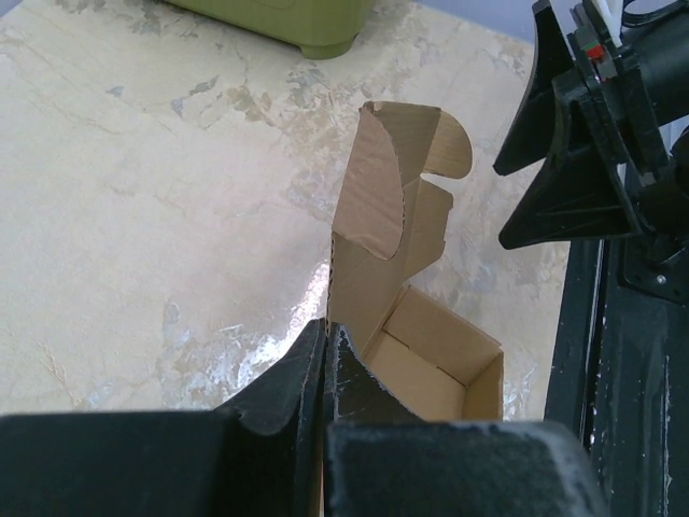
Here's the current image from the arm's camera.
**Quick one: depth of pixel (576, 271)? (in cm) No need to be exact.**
43 cm

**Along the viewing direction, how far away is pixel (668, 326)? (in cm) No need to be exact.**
40 cm

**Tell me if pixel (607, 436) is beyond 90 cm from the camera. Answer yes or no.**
no

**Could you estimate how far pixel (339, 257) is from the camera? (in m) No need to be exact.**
0.16 m

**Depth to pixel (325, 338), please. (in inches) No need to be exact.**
5 in

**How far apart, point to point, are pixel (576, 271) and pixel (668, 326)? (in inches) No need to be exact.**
4 in

